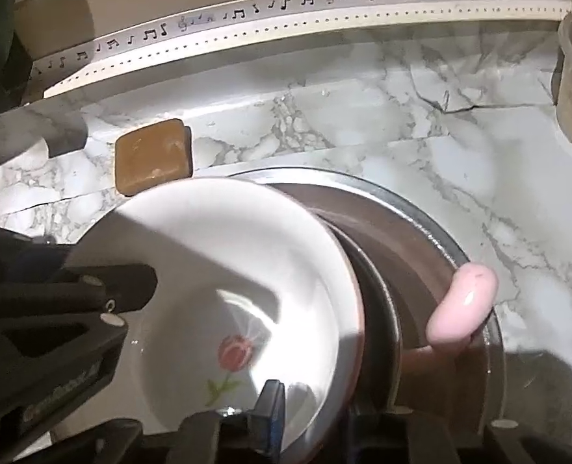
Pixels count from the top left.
Which of these is closer to the viewer: point x=92, y=76 or point x=100, y=361? Format: JSON -> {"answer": "point x=100, y=361"}
Which of these is closer to the viewer: point x=382, y=233 or point x=26, y=38? Format: JSON -> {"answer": "point x=382, y=233"}
Which of these is closer to the viewer: point x=19, y=443 or point x=529, y=63? Format: JSON -> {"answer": "point x=19, y=443"}
How much is the distance from point x=19, y=443 to point x=529, y=63, in centimeters? Format: JSON -> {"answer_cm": 38.7}
